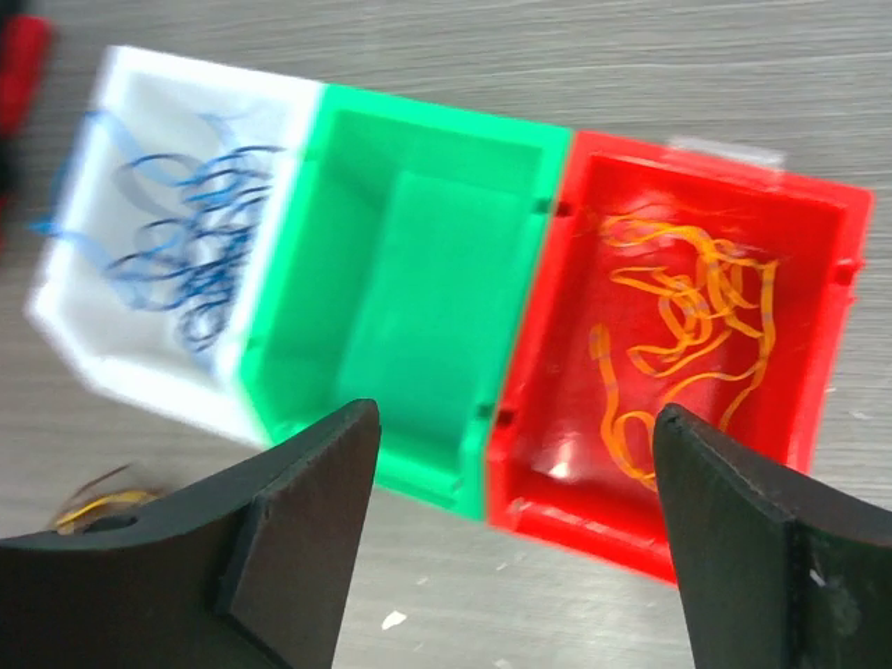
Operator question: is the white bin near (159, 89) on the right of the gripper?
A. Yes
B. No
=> B.
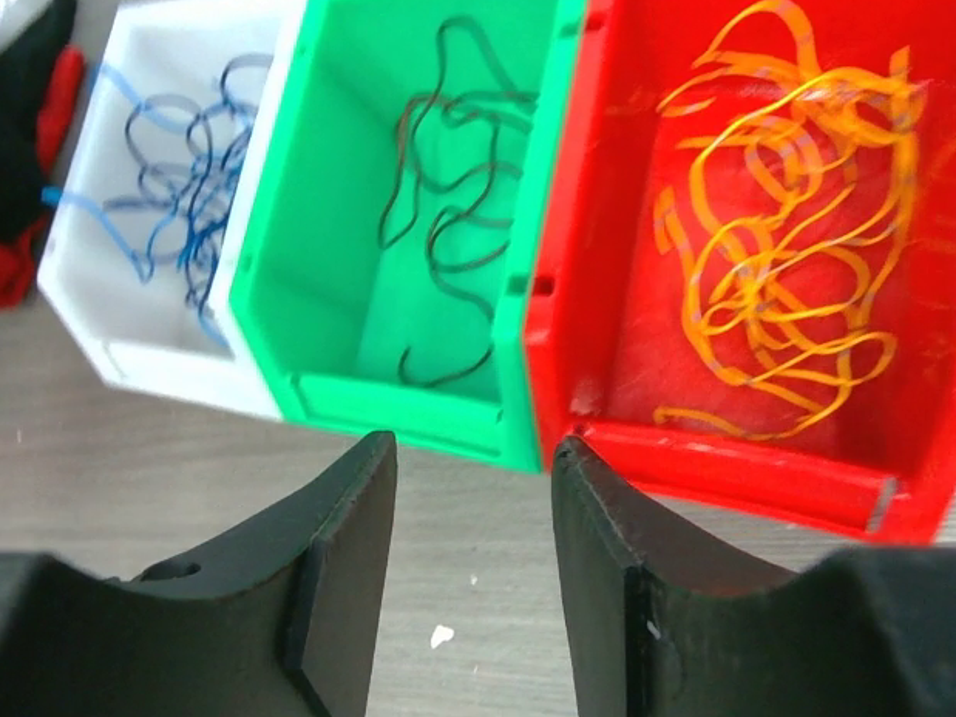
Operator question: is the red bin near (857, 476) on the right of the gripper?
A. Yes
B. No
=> A.
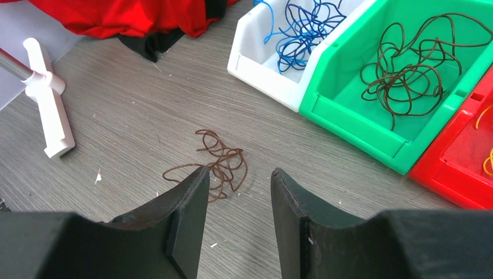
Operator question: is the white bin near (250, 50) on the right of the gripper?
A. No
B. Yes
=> B.
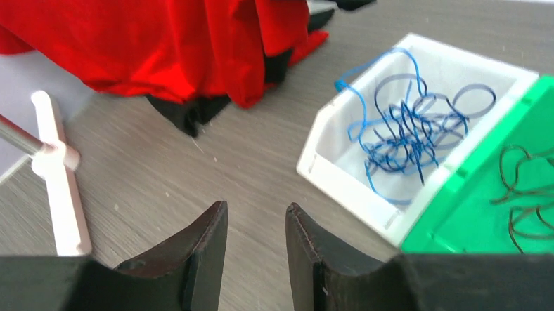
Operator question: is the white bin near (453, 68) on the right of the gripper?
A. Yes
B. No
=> A.
